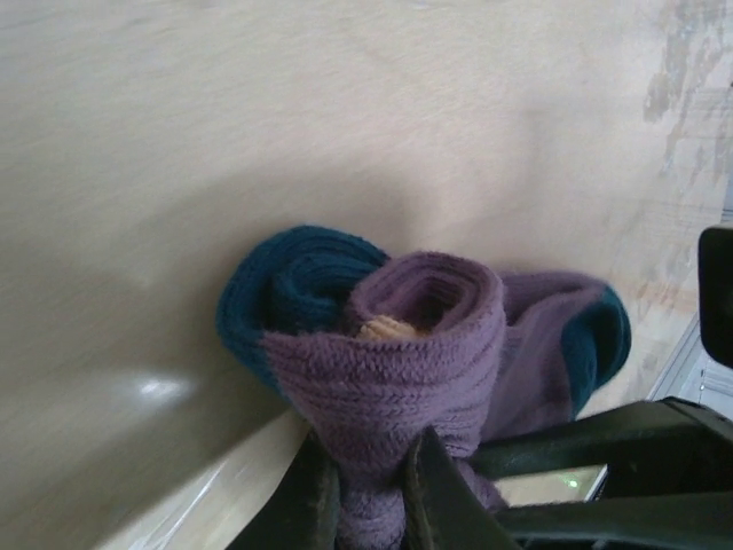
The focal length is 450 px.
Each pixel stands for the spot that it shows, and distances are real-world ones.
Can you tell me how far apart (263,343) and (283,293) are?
0.039ft

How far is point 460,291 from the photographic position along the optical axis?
92 millimetres

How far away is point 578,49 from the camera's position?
15.7 centimetres

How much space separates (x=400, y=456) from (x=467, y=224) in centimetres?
8.1

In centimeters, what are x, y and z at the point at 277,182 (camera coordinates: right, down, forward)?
(-1.6, -1.7, 8.7)

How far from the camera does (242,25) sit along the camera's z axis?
2.99 inches

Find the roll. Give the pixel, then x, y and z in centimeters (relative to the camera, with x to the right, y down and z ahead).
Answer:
[389,344], at (0.4, 1.1, 6.6)

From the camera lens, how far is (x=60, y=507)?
0.239ft

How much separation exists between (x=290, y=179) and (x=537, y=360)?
0.103m

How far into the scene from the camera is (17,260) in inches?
2.44

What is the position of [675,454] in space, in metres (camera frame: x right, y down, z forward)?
(0.086, 0.050, 0.122)

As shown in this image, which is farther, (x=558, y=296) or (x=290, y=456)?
(x=558, y=296)

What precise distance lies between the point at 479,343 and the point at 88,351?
0.215ft

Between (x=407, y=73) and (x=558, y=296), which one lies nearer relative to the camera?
(x=407, y=73)

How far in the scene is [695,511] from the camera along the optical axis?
9.7 cm

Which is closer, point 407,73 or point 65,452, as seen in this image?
point 65,452

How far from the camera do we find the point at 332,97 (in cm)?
9.2

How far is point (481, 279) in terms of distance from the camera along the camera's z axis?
9.2cm
